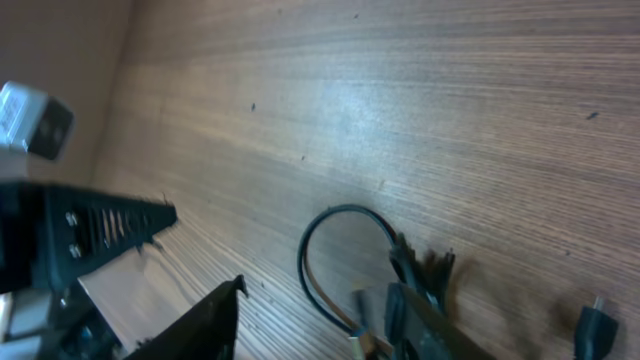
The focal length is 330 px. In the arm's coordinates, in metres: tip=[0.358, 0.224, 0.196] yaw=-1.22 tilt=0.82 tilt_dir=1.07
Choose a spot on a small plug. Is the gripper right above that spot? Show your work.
Small plug: pixel (596, 329)
Spot straight below the gripper: (464, 256)
Offset right in the picture ≈ 0.077 m
Offset up in the picture ≈ -0.041 m
Picture right, in the arm's axes = (cos(yaw), sin(yaw)) = (cos(-1.22), sin(-1.22)) = (0.344, -0.939)
Picture up, in the arm's axes = (-sin(yaw), cos(yaw)) = (0.939, 0.344)
Move = offset right × picture right + offset up × picture up = 0.077 × (0.344, -0.939) + (-0.041) × (0.939, 0.344) = (-0.012, -0.086) m
New position = tip + move = (0.358, 0.224) + (-0.012, -0.086) = (0.346, 0.138) m
Length of the move = √((-0.012)² + (-0.086)²) = 0.087 m
Lined up (within 0.02 m)? 0.087 ≥ 0.02, so no
